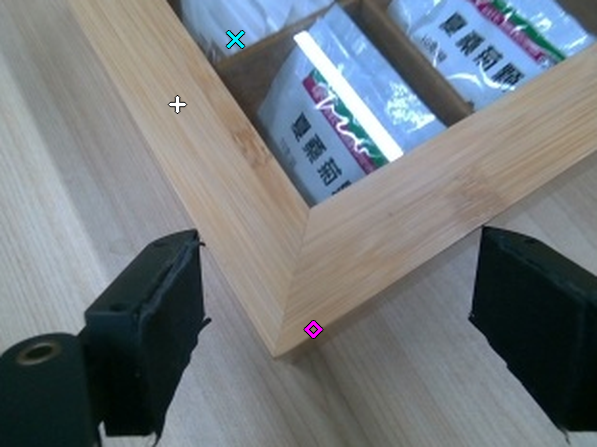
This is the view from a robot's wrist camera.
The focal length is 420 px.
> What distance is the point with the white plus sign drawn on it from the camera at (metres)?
0.102 m
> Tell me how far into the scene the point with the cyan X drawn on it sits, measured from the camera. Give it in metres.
0.134 m
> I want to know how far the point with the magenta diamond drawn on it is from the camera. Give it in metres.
0.084 m
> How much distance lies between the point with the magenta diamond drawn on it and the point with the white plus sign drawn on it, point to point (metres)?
0.063 m
